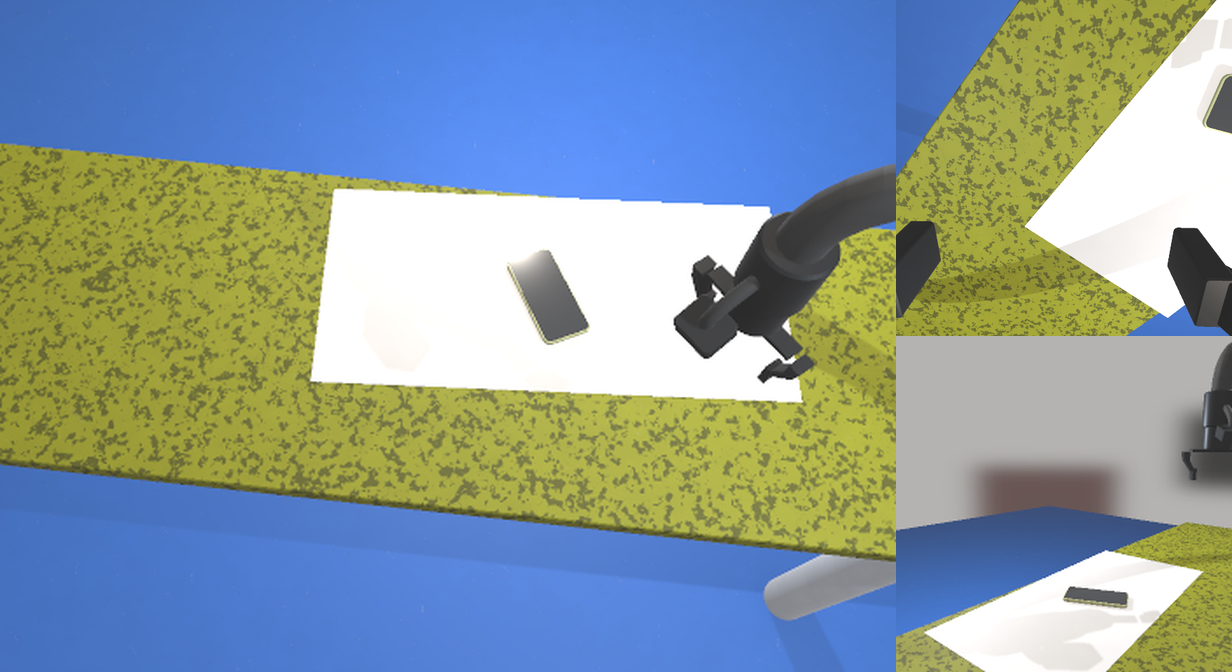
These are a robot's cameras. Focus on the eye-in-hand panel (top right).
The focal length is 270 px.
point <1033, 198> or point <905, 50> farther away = point <905, 50>
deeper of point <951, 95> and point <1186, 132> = point <951, 95>
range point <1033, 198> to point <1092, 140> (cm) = 13.2
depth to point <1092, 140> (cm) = 38.2
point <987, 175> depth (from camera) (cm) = 41.2
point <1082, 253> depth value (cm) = 45.8
